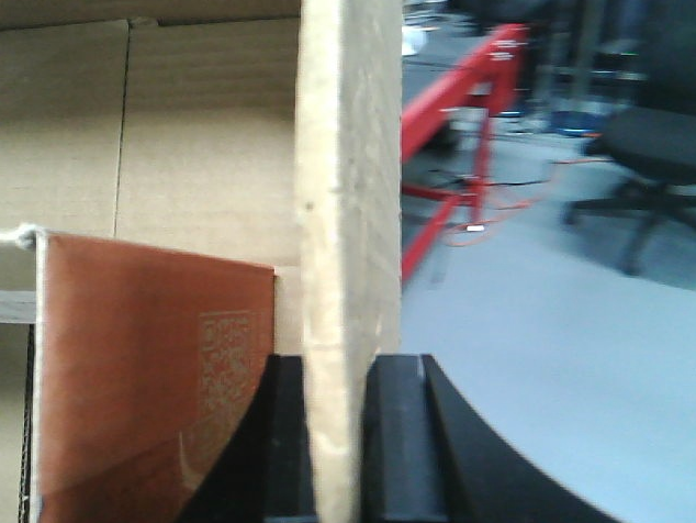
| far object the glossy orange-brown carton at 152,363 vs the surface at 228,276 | surface at 228,276 |
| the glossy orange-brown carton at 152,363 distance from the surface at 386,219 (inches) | 3 |
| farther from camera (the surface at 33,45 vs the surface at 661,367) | surface at 661,367 |
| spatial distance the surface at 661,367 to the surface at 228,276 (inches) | 49 |
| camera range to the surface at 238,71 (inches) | 11 |
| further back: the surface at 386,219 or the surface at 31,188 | surface at 31,188 |
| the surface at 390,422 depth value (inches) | 3 |
